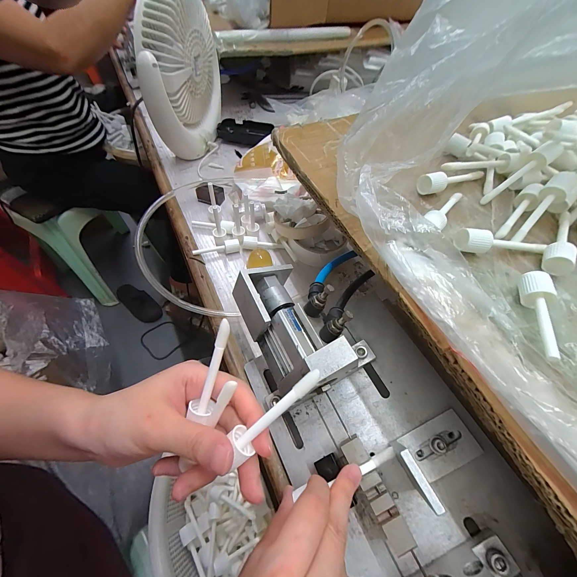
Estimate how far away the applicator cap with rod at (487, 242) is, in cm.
21.0
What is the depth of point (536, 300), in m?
0.166
